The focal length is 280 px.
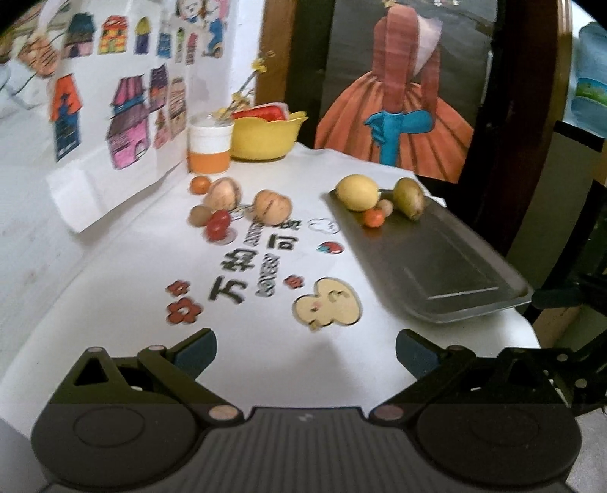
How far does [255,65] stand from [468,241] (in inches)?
19.28

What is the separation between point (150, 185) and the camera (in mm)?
353

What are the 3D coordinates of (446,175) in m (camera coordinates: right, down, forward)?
(0.553, -0.346, 0.975)

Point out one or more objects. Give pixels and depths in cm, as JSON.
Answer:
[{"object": "dark poster", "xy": [398, 95], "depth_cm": 80.1}, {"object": "yellow bowl", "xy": [268, 135], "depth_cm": 50.6}, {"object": "grey metal tray", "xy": [448, 273], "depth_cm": 30.7}, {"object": "brownish-green pear", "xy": [409, 197], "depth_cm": 40.5}, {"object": "small orange fruit", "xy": [374, 217], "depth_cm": 36.6}, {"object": "yellow lemon", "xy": [357, 192], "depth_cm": 38.7}]

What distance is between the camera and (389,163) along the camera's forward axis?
0.955 metres

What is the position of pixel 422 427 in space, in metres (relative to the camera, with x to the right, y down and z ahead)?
(0.025, 0.036, 0.050)

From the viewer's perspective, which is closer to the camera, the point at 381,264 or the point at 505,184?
the point at 381,264

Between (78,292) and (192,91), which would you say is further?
(192,91)

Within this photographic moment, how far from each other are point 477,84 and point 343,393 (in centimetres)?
112.6

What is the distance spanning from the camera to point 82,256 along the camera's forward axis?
22.8 centimetres

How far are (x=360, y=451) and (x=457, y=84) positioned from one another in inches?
44.06

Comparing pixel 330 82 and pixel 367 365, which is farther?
pixel 330 82

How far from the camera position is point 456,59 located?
69.5cm

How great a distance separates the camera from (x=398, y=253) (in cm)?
33.1

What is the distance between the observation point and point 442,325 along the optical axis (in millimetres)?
239

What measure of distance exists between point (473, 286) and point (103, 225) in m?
0.435

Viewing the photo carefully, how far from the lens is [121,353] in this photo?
169 mm

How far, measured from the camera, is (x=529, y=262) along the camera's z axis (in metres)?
0.705
